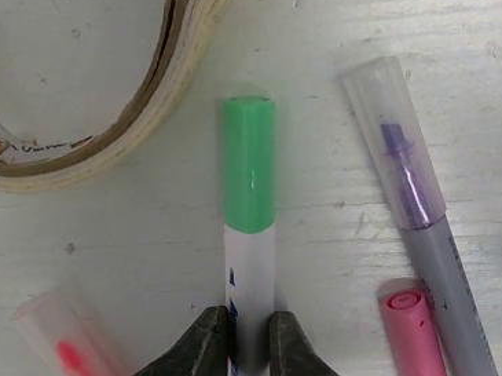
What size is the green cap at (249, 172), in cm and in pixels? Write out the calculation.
True size ≈ 3.1 cm
Endpoints: (249, 98), (249, 233)
Size in pixels = 233 - 98 = 135 px
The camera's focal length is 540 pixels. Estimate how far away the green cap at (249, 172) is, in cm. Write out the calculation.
Depth = focal length * true size / size in pixels = 540 * 3.1 / 135 = 12.4 cm
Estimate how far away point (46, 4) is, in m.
0.120
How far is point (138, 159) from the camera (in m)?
0.134
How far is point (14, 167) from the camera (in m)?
0.118
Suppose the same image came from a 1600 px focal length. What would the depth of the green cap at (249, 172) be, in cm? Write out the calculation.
Depth = focal length * true size / size in pixels = 1600 * 3.1 / 135 = 36.7 cm
